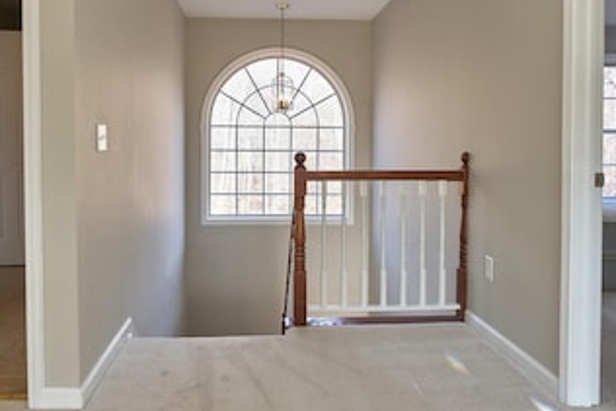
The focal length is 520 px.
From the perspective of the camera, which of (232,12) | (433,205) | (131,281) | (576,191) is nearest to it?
(576,191)

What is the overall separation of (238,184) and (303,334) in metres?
3.41

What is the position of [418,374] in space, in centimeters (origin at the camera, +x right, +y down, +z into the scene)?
(51, 78, 258)

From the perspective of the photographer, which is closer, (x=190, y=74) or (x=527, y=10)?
(x=527, y=10)

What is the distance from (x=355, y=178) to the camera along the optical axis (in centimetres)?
324

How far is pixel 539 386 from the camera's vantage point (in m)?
2.45

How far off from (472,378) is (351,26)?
4.46 m

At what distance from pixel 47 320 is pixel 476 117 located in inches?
96.9

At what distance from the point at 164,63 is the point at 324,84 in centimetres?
232

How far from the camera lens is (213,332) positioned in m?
6.21

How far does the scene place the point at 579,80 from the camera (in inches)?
83.3

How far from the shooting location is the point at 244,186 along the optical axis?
6.28 meters

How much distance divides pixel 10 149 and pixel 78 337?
3.23 meters

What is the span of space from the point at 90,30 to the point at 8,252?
3.34m

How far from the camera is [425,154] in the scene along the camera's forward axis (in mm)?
4053

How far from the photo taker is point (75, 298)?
2167mm

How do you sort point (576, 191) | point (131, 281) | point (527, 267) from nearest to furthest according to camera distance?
point (576, 191)
point (527, 267)
point (131, 281)

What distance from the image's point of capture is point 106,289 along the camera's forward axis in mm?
2585

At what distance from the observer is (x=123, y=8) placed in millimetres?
2803

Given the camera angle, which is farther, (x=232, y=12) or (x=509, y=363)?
(x=232, y=12)

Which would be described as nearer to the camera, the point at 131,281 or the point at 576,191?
the point at 576,191

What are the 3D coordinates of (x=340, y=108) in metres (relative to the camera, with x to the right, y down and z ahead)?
(0.37, -1.20, 6.19)

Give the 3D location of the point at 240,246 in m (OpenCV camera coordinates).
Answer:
(-0.80, 0.45, 6.16)
